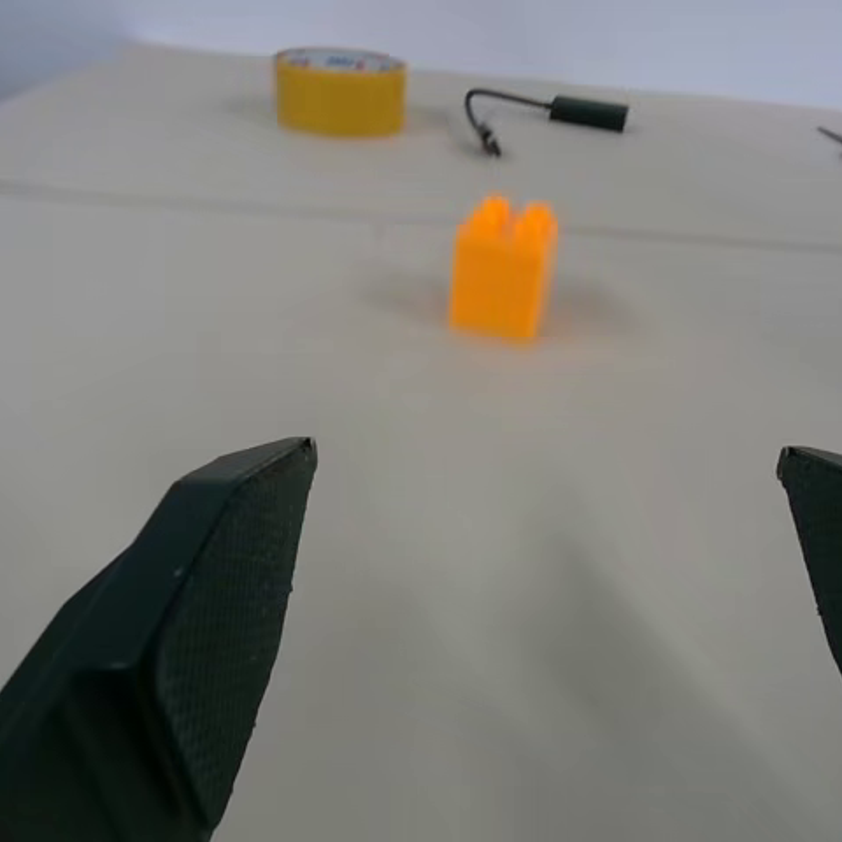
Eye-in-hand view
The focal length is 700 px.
Give me the width of the orange-yellow cube at [504, 267], please. Give it in millimeters.
Around 33 mm
Camera-to-orange-yellow cube at [504, 267] range? Give it in millimeters.
Around 232 mm
